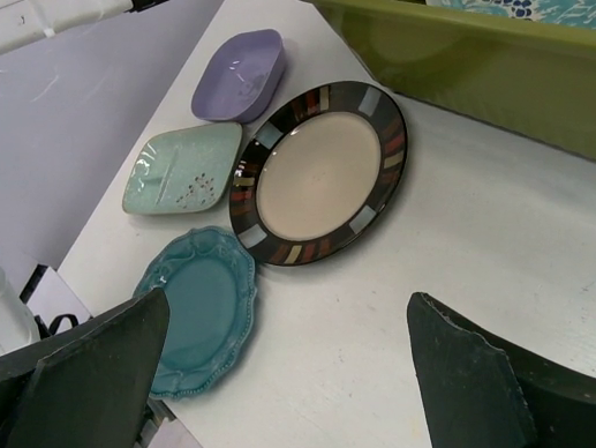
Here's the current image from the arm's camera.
- the spot at pixel [563, 293] depth: 326 mm
- farther of the spot at pixel [573, 396] and the spot at pixel [85, 36]: the spot at pixel [85, 36]
- the spot at pixel [576, 388] depth (from camera): 71 mm
- nearest to cam (the spot at pixel [97, 256]|the spot at pixel [291, 170]): the spot at pixel [291, 170]
- direct distance the spot at pixel [573, 396]–the spot at pixel [85, 36]: 829 mm
- the spot at pixel [291, 170]–the spot at pixel [563, 293] distance: 313 mm
